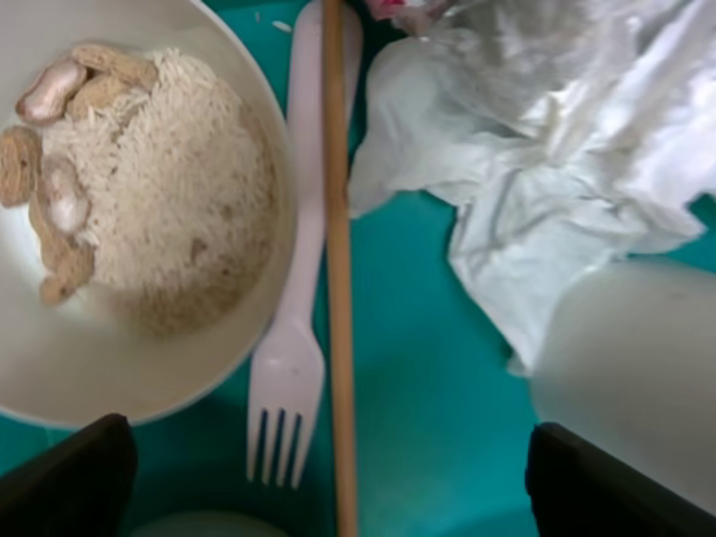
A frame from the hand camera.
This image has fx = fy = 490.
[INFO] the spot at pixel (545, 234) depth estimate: 15.1 cm
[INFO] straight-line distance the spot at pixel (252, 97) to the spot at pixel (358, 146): 3.6 cm
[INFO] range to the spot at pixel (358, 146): 15.4 cm
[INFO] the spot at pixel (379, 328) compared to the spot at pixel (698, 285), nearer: The spot at pixel (698, 285)
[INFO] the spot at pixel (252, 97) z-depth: 13.9 cm
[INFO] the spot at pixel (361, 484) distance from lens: 18.2 cm
